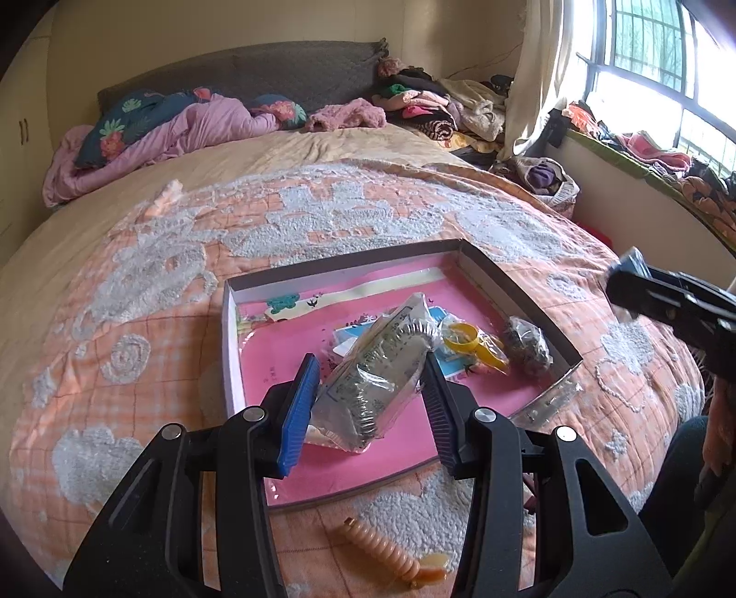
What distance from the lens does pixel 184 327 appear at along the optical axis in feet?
0.850

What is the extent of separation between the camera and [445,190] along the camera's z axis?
614mm

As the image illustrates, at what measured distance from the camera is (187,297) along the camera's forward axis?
295 mm

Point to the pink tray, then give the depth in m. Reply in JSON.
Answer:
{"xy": [520, 294], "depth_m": 0.288}

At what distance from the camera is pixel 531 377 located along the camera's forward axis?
237mm

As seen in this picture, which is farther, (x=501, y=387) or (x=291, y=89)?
(x=291, y=89)

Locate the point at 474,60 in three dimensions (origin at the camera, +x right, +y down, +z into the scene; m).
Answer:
(0.842, -1.844, 1.555)

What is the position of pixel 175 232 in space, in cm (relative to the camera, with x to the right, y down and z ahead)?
(-34.4, -10.8, 41.7)

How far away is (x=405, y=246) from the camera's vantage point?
33.9 centimetres

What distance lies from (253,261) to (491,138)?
5.453 feet

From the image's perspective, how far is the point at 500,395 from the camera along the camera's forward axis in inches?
8.85

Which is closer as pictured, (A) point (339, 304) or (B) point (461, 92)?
(A) point (339, 304)

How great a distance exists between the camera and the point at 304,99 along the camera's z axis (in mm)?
1516

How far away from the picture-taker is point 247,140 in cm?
109.1

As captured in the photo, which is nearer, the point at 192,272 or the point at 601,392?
the point at 601,392

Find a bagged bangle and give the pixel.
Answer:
(374, 367)

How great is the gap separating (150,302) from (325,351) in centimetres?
24.5

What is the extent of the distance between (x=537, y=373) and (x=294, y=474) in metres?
0.226

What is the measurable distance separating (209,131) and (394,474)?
143.6 centimetres
